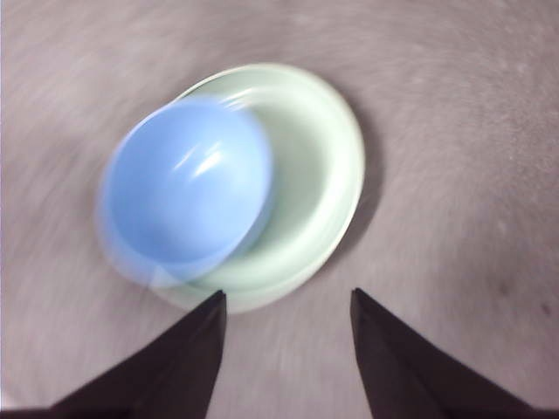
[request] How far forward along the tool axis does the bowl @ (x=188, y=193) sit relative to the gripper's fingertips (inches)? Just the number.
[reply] 8.4
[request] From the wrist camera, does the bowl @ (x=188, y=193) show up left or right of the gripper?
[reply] left
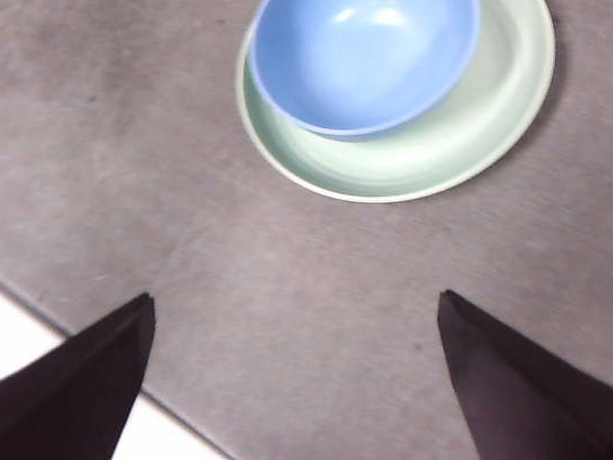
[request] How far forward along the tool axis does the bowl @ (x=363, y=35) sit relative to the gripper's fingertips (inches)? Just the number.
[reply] 11.3
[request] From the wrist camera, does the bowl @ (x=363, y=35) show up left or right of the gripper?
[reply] right
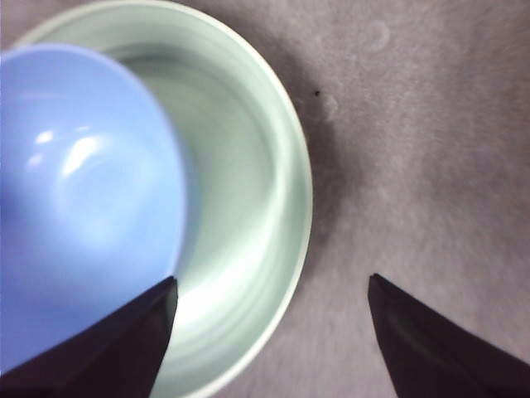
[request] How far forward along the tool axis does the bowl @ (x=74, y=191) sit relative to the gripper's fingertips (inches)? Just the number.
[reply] 3.9
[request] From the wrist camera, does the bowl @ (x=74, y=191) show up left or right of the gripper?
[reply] left
